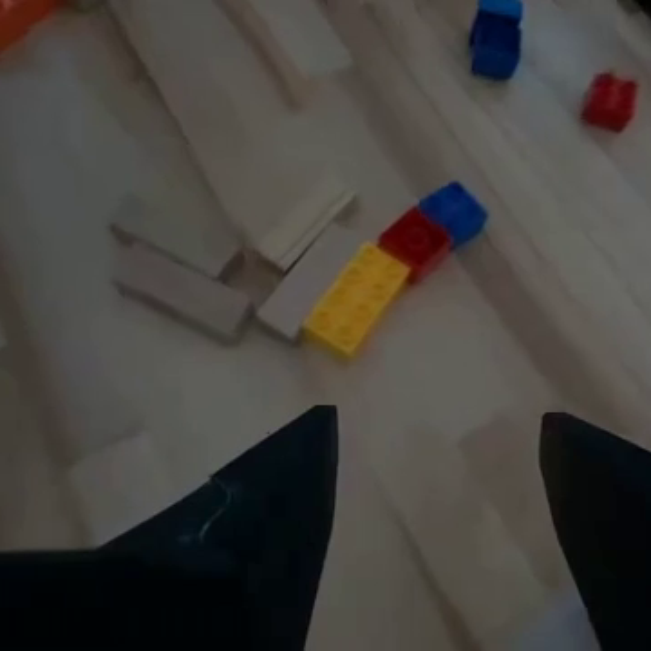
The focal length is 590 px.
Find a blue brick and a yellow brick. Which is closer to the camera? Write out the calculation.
Blue brick: pixel (451, 207), depth ≈ 35.7 cm
Yellow brick: pixel (342, 319), depth ≈ 32.1 cm
Comparison: 32.1 < 35.7
Answer: yellow brick
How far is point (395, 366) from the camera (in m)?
0.33
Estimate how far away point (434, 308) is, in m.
0.35
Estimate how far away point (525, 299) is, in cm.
36.1
